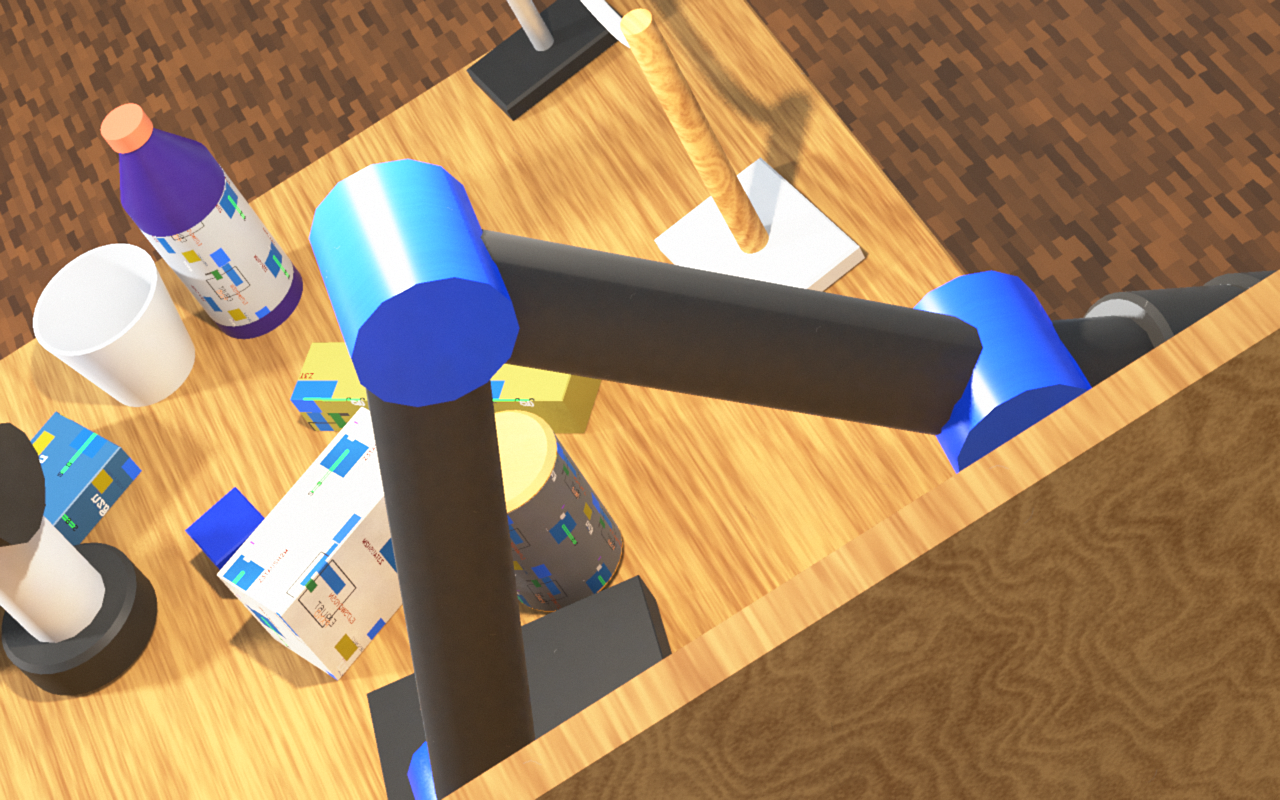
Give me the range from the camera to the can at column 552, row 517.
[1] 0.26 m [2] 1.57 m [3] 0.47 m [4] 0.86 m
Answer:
2
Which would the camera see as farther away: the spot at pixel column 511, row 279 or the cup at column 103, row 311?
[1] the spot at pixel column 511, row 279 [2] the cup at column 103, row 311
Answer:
2
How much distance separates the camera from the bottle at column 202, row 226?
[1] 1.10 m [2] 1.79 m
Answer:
2
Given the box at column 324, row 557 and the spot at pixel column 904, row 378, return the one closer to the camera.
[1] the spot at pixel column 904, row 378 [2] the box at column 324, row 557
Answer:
1
